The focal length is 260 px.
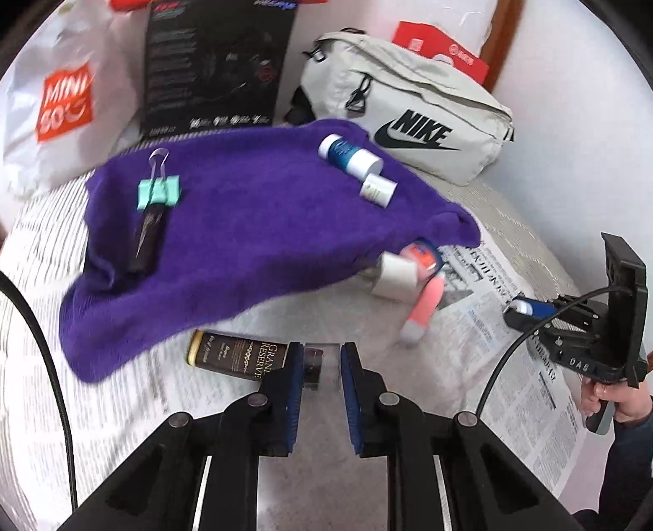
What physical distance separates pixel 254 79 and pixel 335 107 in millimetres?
130

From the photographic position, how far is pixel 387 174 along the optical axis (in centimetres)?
30.7

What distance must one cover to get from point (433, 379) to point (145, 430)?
188mm

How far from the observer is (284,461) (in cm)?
10.5

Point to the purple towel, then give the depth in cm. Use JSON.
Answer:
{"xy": [250, 228], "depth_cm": 20.6}

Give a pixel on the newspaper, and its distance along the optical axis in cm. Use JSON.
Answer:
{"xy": [514, 371], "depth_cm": 17.3}

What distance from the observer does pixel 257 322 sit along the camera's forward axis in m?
0.16

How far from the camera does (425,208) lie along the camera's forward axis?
269 mm

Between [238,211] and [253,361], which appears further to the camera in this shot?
[238,211]

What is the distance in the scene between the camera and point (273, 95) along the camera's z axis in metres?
0.33

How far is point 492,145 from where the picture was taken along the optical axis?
1.141 ft

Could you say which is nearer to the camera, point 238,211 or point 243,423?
point 243,423

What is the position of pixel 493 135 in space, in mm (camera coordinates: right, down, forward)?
(287, -231, 337)

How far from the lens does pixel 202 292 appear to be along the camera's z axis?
13.1 centimetres

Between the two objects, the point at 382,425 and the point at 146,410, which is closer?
the point at 382,425

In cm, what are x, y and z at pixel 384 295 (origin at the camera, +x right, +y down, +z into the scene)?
(4.4, 2.2, 19.2)

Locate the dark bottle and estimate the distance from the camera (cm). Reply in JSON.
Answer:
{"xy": [237, 354], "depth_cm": 12.8}

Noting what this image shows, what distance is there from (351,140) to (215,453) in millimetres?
366

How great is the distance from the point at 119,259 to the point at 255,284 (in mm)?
108

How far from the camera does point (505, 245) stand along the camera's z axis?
12.59 inches
